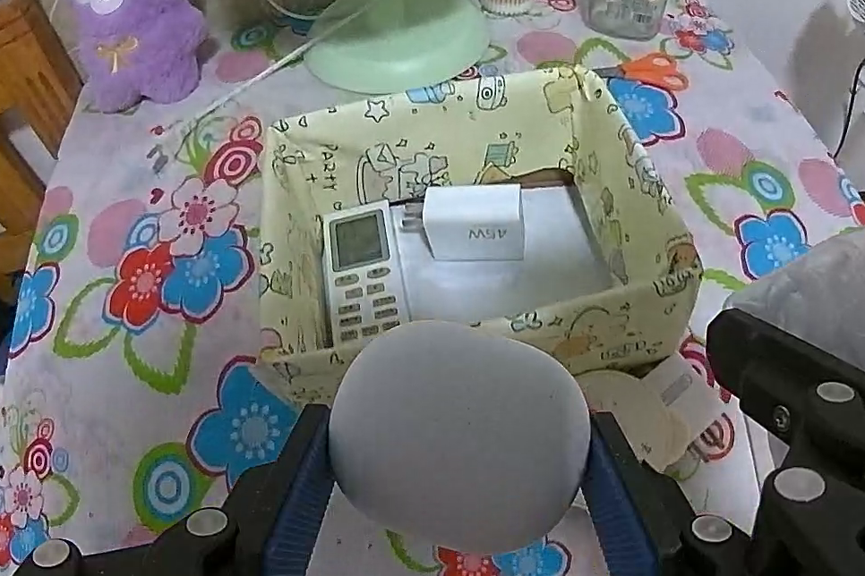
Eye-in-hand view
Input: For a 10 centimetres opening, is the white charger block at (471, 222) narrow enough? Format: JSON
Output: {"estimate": true}
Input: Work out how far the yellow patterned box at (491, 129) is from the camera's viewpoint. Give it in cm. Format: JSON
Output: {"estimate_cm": 32.4}
